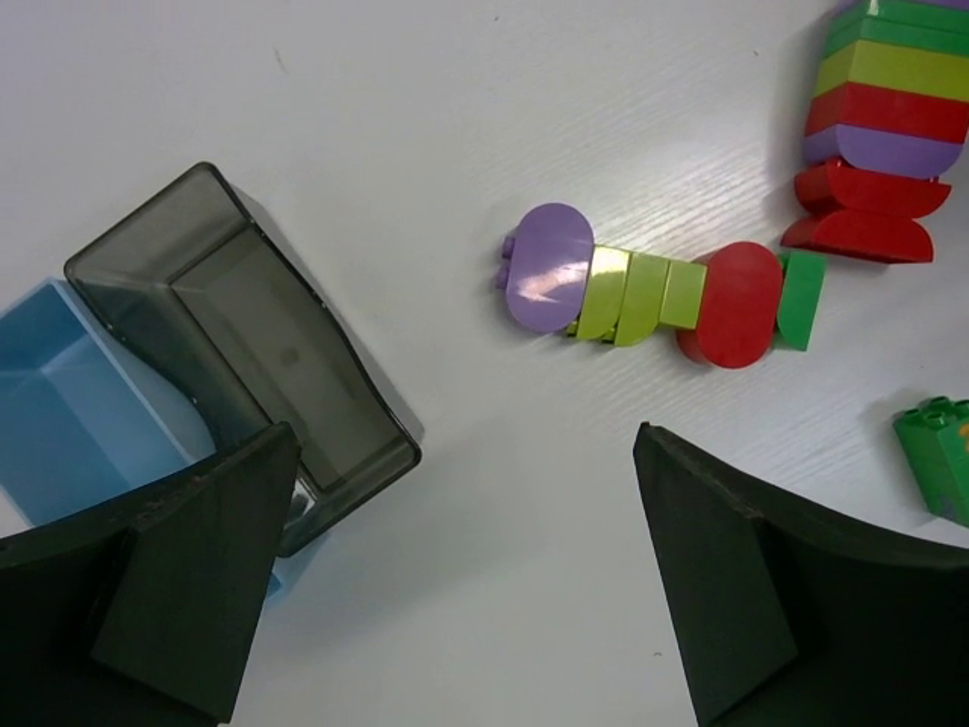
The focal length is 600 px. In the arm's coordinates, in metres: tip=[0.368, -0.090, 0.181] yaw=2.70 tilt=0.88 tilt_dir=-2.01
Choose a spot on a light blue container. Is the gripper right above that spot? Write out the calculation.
Light blue container: pixel (68, 409)
Where the gripper would land: (477, 401)
Error right in the picture ≈ -0.217 m
Error up in the picture ≈ -0.002 m
Picture right, in the arm's axes = (cos(yaw), sin(yaw)) = (cos(2.70), sin(2.70)) = (-0.904, 0.427)
Picture up, in the arm's axes = (-sin(yaw), cos(yaw)) = (-0.427, -0.904)
Move = error right × picture right + error up × picture up = -0.217 × (-0.904, 0.427) + (-0.002) × (-0.427, -0.904) = (0.197, -0.091) m
Target = tip + move = (0.368, -0.090) + (0.197, -0.091) = (0.565, -0.181) m
Length of the move = √(0.197² + (-0.091)²) = 0.217 m
Lined up (within 0.02 m)? 0.217 ≥ 0.02, so no
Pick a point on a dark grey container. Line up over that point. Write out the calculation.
Dark grey container: pixel (243, 349)
Where the gripper would land: (477, 401)
Error right in the picture ≈ -0.126 m
Error up in the picture ≈ 0.030 m
Picture right, in the arm's axes = (cos(yaw), sin(yaw)) = (cos(2.70), sin(2.70)) = (-0.904, 0.427)
Picture up, in the arm's axes = (-sin(yaw), cos(yaw)) = (-0.427, -0.904)
Move = error right × picture right + error up × picture up = -0.126 × (-0.904, 0.427) + 0.030 × (-0.427, -0.904) = (0.101, -0.081) m
Target = tip + move = (0.368, -0.090) + (0.101, -0.081) = (0.469, -0.171) m
Length of the move = √(0.101² + (-0.081)²) = 0.129 m
Lined up to begin with (within 0.02 m)? 0.129 ≥ 0.02, so no
